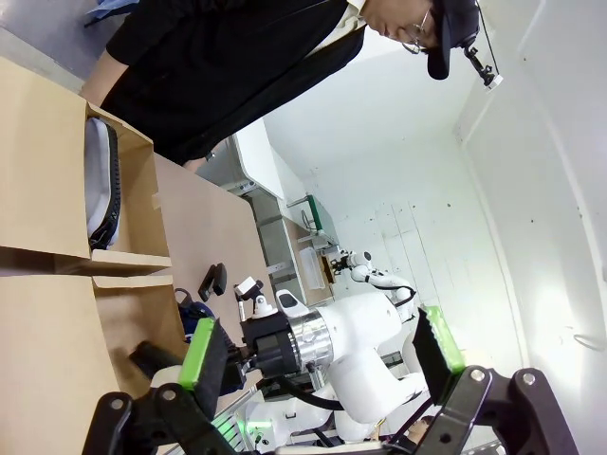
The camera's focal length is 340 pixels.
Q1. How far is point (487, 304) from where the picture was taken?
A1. The camera is 304.8 centimeters from point (487, 304).

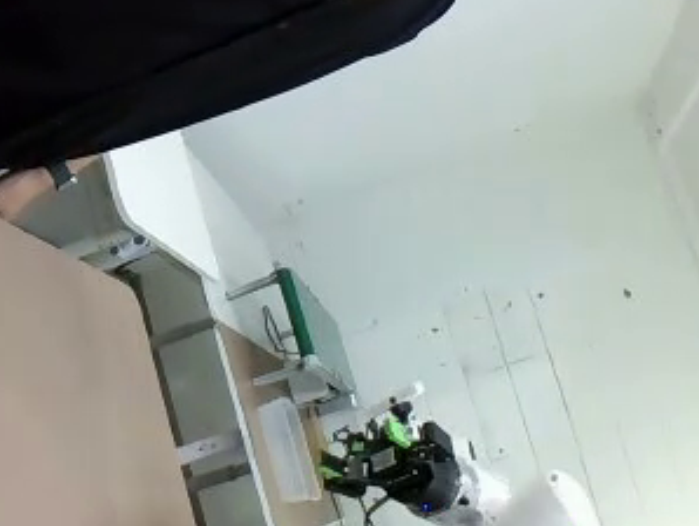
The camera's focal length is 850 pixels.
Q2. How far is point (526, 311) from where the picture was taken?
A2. The camera is 341.7 centimeters from point (526, 311).

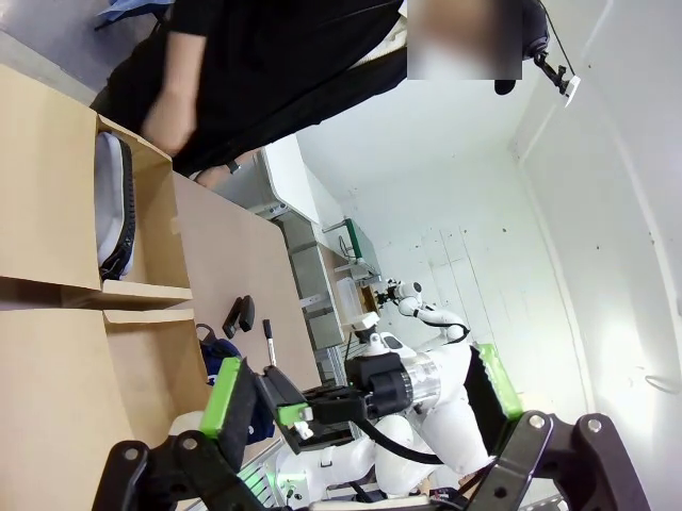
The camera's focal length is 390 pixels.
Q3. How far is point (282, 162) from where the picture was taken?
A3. The camera is 159.4 centimeters from point (282, 162).

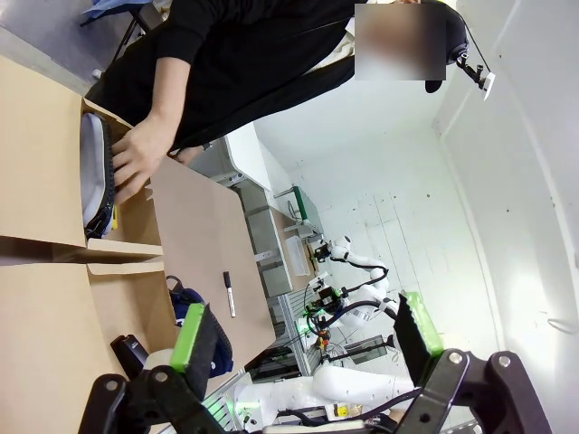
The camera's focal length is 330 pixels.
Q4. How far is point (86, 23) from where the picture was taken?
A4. The camera is 145.5 centimeters from point (86, 23).

